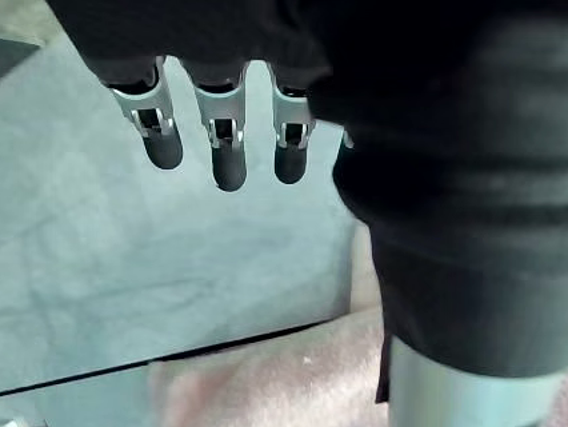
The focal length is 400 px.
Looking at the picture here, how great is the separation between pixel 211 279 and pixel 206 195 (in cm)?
5.3

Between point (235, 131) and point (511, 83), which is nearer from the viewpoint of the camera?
point (511, 83)

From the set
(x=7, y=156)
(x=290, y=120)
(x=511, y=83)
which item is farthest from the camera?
(x=7, y=156)

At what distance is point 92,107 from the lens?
0.808ft

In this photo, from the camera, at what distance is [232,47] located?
7.7 centimetres

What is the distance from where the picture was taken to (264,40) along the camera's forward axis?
7.1cm

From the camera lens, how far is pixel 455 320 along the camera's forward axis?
0.197ft

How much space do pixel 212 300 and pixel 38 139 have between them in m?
0.158

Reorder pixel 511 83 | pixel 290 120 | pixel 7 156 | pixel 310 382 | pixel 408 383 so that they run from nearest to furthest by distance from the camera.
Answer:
1. pixel 511 83
2. pixel 408 383
3. pixel 290 120
4. pixel 310 382
5. pixel 7 156

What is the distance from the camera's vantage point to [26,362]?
1.054ft

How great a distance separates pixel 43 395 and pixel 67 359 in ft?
0.176

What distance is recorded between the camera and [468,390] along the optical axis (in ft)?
0.208

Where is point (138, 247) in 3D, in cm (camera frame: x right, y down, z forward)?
(-9.5, 2.3, 25.8)

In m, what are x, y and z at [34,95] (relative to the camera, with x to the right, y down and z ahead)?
(-0.160, -0.075, 0.256)

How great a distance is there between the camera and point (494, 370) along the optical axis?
0.199ft

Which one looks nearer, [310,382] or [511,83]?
[511,83]

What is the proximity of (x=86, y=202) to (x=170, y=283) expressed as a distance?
7.8cm

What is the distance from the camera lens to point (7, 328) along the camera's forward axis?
319mm

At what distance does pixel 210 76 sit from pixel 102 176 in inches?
6.27

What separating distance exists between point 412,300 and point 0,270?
34.2 centimetres

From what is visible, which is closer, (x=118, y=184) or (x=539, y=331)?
(x=539, y=331)

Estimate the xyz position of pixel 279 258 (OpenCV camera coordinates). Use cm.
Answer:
(-0.3, 2.6, 22.5)

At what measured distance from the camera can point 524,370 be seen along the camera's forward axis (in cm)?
5.9
